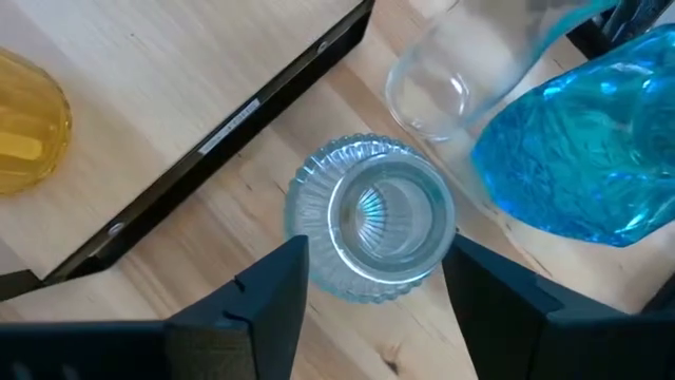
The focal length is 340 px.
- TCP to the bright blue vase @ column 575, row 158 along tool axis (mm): 26
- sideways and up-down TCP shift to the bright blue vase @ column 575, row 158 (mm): right: 75; up: 22
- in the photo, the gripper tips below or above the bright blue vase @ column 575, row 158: below
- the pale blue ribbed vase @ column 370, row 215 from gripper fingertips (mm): 12
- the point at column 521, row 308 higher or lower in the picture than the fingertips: lower
